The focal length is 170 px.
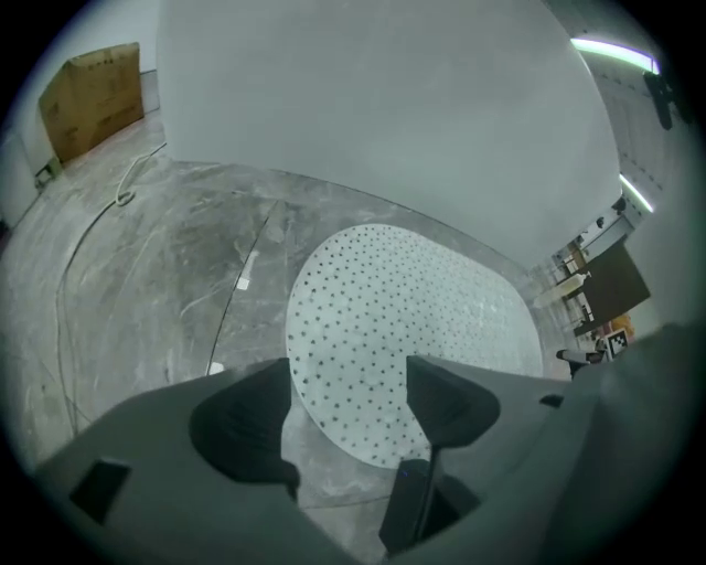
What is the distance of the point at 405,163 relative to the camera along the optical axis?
13.74 inches

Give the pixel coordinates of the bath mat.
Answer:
(408,330)

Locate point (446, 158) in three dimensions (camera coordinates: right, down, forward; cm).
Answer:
(22.0, -28.2, 32.0)

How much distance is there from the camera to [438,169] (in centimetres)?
34.2

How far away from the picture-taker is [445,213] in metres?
0.420

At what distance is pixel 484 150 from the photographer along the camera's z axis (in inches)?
11.29

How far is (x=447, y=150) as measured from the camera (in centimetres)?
30.8

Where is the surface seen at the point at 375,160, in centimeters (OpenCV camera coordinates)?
(5.0, -27.7, 35.1)

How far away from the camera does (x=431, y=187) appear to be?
14.74 inches

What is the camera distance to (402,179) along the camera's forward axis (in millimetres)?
375

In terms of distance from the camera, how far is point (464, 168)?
0.326 m
